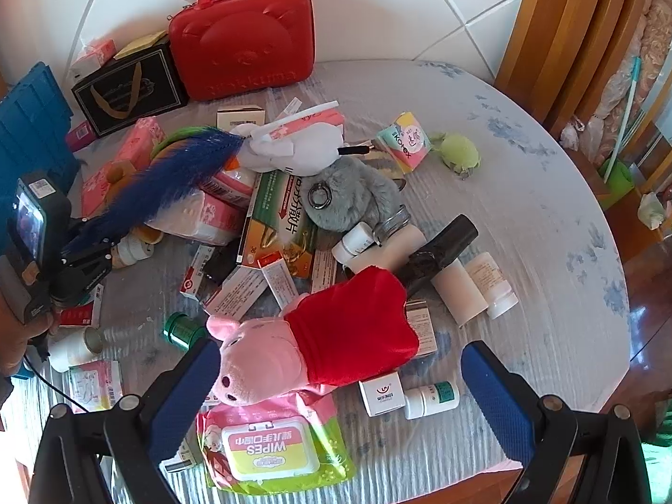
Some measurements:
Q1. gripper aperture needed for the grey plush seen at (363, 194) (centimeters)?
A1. 10.0cm

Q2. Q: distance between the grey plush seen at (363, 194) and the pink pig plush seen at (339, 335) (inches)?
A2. 6.4in

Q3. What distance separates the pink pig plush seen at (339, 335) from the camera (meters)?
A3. 0.232m

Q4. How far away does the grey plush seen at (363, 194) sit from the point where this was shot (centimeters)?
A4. 31.9cm

